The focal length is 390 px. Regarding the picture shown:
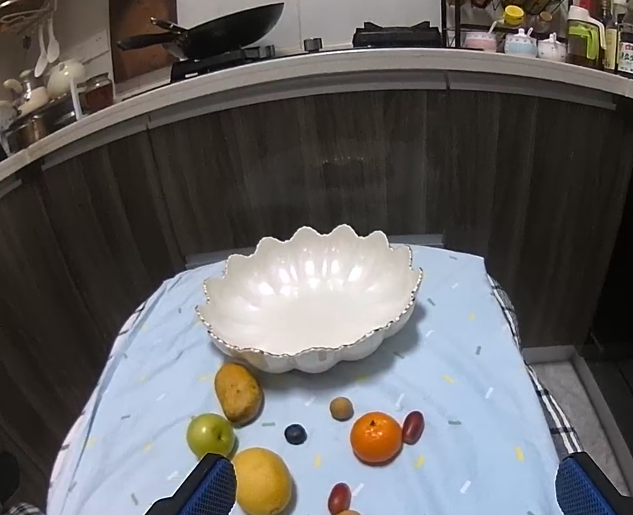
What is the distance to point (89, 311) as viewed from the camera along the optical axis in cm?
98.6

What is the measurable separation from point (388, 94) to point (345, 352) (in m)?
0.49

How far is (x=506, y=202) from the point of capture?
723 mm

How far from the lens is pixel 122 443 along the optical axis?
369 mm

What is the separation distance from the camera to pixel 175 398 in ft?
1.38

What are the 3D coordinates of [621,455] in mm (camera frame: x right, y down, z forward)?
(673, 418, 590)

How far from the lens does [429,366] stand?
404mm

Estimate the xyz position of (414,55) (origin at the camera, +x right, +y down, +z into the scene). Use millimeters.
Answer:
(146, -356, 598)

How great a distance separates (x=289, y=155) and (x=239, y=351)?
1.483 ft

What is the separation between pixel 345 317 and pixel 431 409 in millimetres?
182

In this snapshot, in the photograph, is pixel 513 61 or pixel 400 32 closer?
pixel 513 61

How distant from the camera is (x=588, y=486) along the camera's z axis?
0.07 meters

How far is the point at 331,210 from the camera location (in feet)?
2.58

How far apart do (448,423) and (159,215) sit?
0.73m

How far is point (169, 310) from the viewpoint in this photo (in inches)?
23.11

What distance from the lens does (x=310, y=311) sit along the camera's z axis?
52.6 cm

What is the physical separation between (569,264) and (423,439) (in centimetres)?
67.2

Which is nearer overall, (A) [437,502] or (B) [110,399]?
(A) [437,502]

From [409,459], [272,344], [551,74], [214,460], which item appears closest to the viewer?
[214,460]

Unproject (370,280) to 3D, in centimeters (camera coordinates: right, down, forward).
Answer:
(7.5, 3.1, 54.6)

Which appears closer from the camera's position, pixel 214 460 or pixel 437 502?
pixel 214 460

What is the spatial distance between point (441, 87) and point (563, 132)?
0.25 metres

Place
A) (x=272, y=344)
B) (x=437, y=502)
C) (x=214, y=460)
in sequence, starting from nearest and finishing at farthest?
1. (x=214, y=460)
2. (x=437, y=502)
3. (x=272, y=344)
